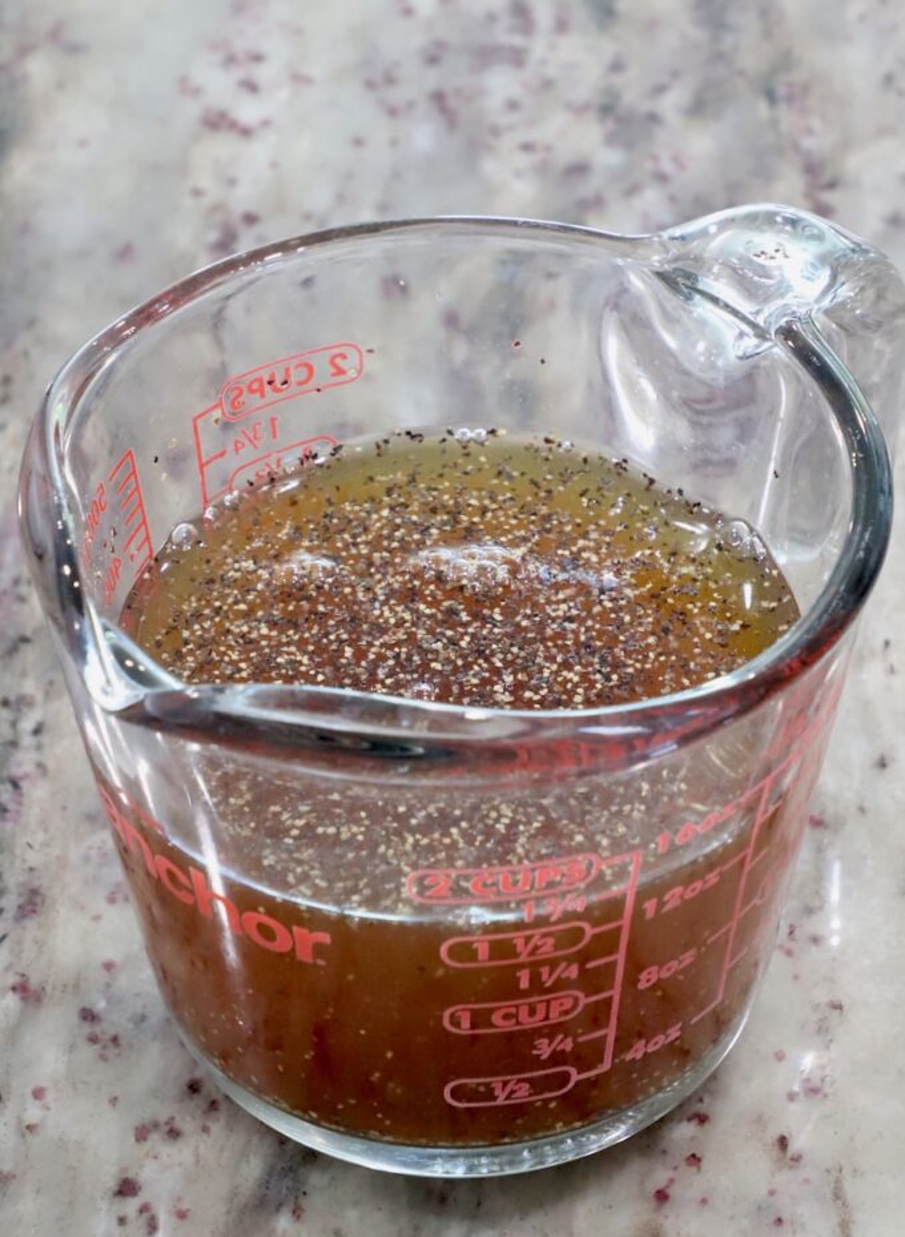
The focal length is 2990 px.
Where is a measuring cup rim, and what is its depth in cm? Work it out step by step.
Position in the image: (521, 723)
Edges: (21, 490), (887, 543)
Span in pixels = √((887 - 21)² + (543 - 490)²) = 868 px
Real span ≈ 11.2 cm
Depth = focal length × real span / span in pixels = 2990 × 11.2 / 868 = 38.6 cm
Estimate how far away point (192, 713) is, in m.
0.368
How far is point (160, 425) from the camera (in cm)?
45.6
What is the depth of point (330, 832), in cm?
39.7
